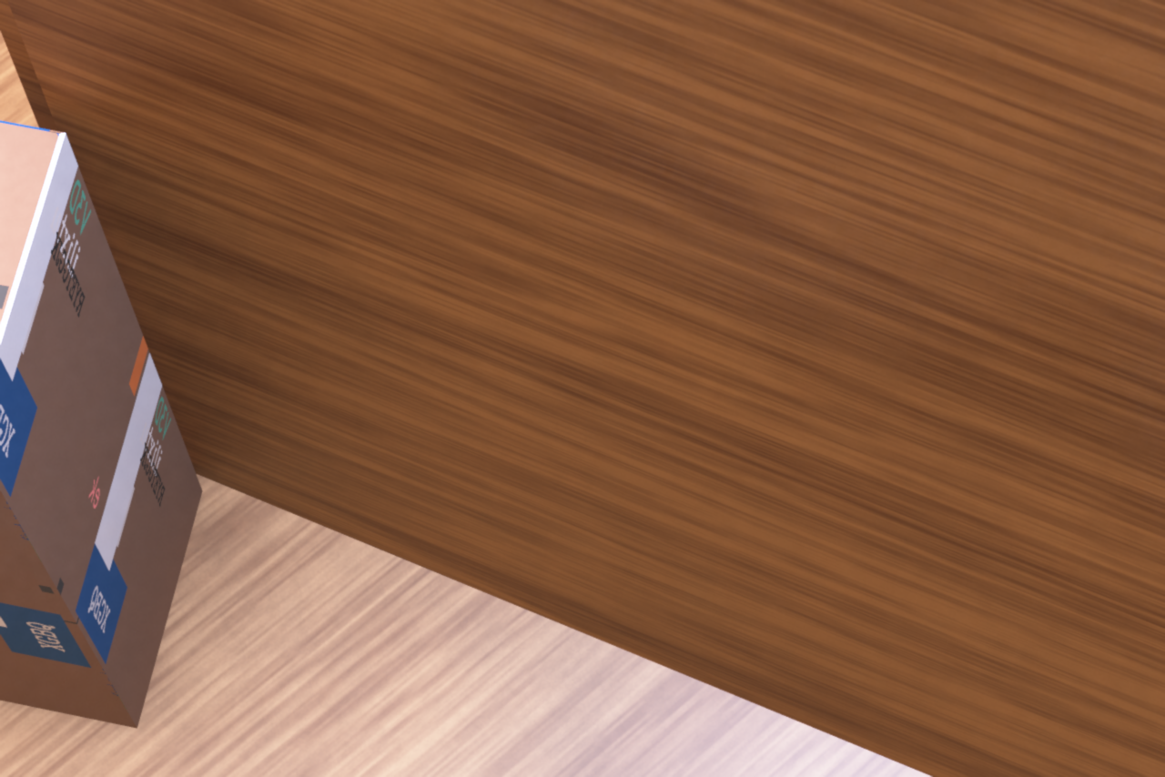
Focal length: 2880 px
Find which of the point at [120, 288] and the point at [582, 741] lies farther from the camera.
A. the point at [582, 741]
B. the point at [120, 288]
A. the point at [582, 741]
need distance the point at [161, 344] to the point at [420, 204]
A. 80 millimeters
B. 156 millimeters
B. 156 millimeters
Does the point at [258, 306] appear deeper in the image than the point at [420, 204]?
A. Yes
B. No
A. Yes
